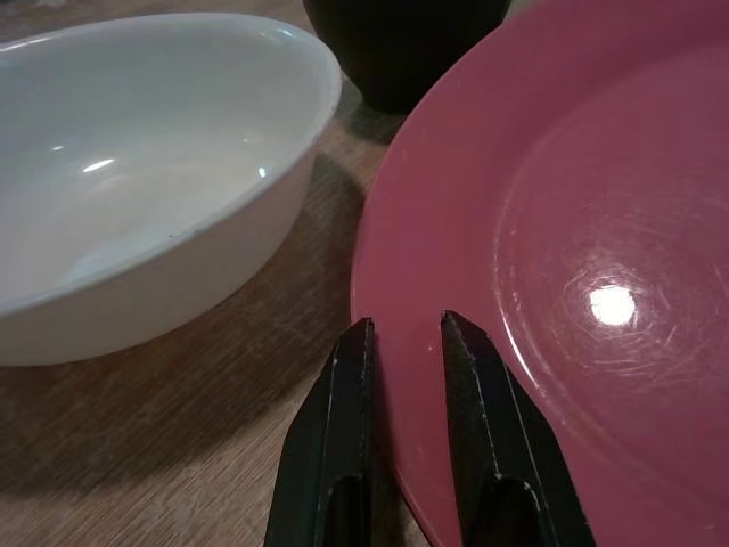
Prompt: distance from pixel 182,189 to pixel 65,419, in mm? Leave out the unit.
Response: 93

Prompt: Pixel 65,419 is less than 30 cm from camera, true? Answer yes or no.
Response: yes

